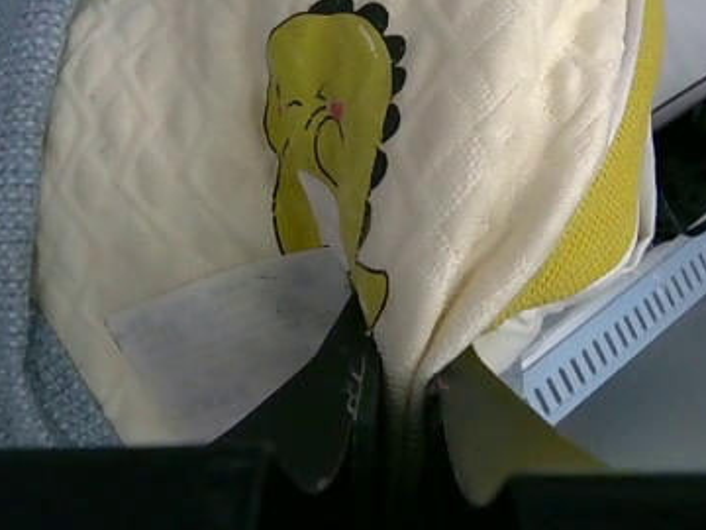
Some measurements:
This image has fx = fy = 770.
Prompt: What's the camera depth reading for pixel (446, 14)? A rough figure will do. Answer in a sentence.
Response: I'd say 120 millimetres.

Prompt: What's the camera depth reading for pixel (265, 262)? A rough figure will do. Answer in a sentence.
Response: I'd say 159 millimetres.

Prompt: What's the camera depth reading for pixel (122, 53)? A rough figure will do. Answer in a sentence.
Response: I'd say 170 millimetres.

